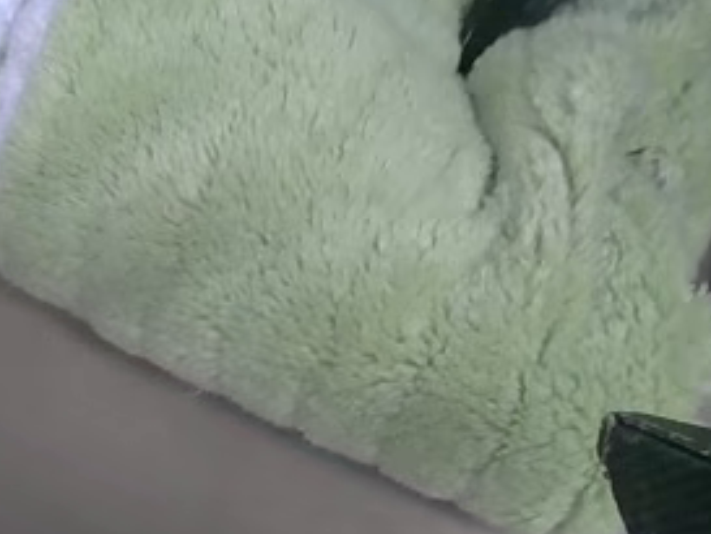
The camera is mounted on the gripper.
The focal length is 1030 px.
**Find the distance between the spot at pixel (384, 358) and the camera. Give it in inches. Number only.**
5.7

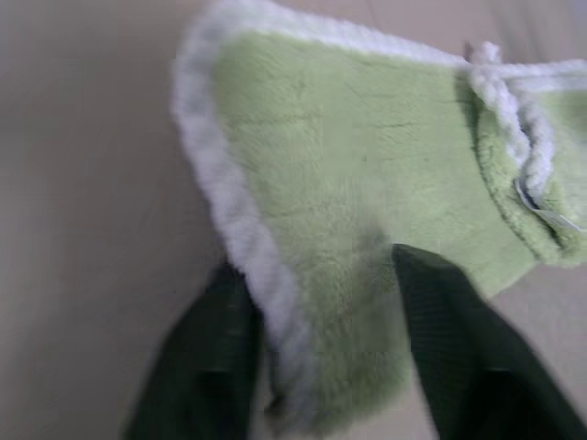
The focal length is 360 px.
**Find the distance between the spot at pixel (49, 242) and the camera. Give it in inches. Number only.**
2.8

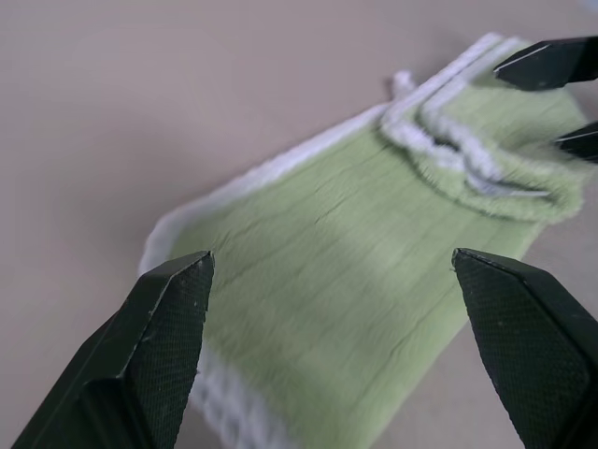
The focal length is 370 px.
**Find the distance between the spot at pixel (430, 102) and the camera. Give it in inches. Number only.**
8.2

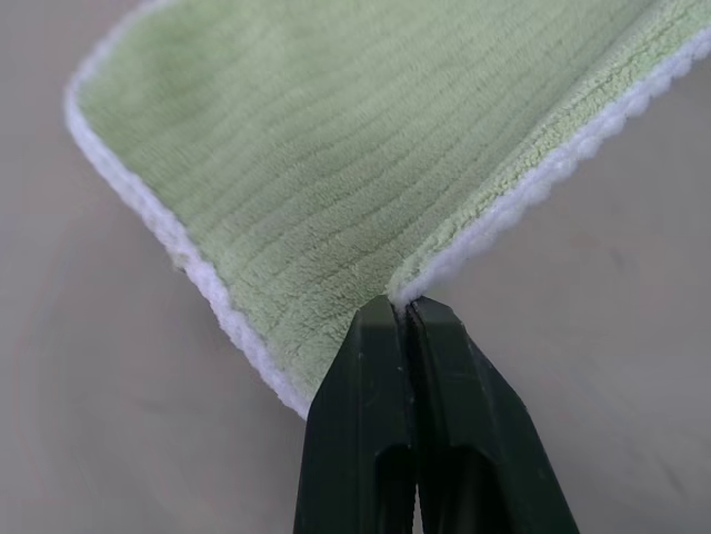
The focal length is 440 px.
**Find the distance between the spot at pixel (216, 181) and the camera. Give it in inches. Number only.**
5.0

